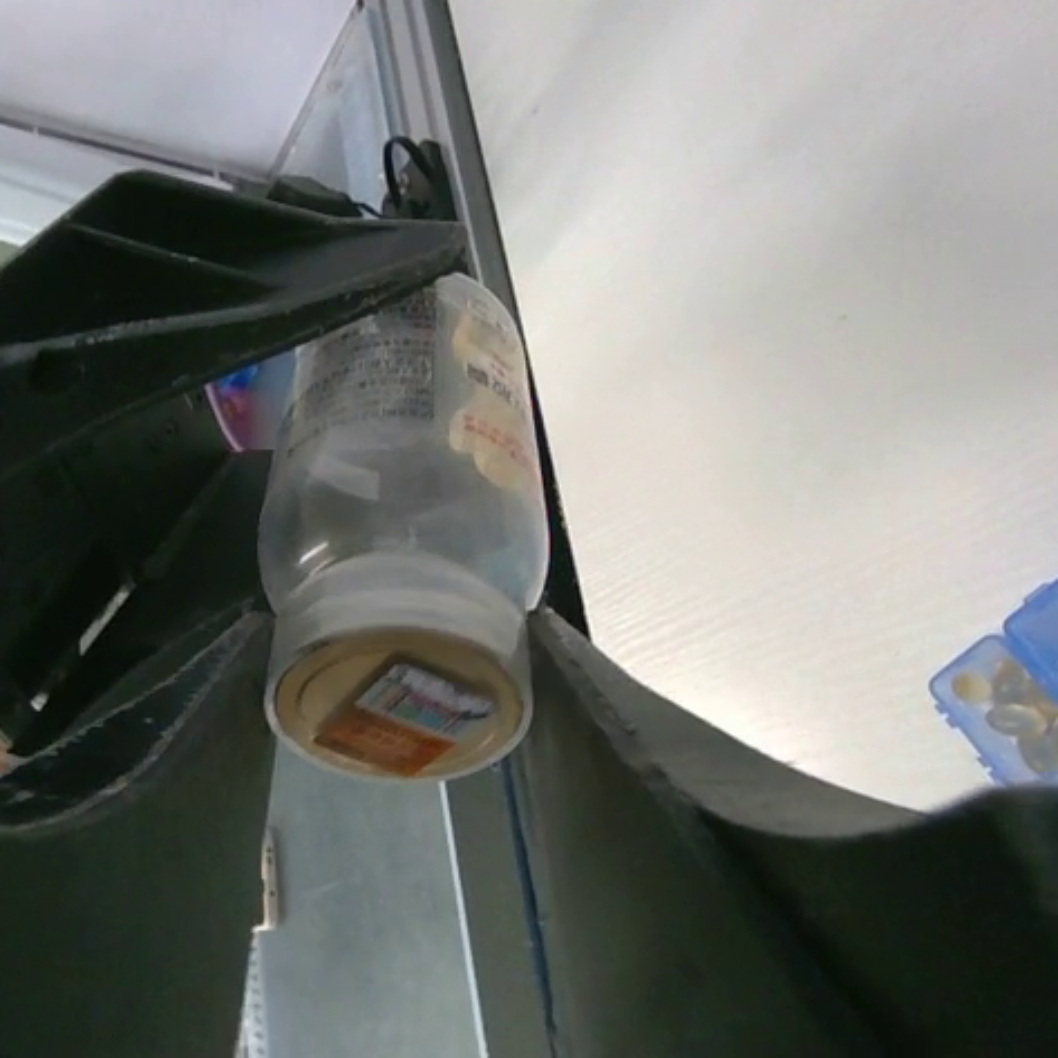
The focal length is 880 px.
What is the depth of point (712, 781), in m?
0.076
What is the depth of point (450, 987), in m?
0.495
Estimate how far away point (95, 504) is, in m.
0.192
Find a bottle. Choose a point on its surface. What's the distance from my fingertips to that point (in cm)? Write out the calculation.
Where the fingertips would meet: pixel (403, 625), depth ≈ 14.9 cm
Bottle: pixel (403, 542), depth ≈ 13.1 cm
Forward = object depth − fingertip depth = 13.1 − 14.9 = -1.8 cm
Right of the fingertips ≈ 0.0 cm
Down from the fingertips ≈ -1.4 cm
Total distance = √(forward² + right² + down²) = √((-1.8)² + 0.0² + (-1.4)²) = 2.3 cm
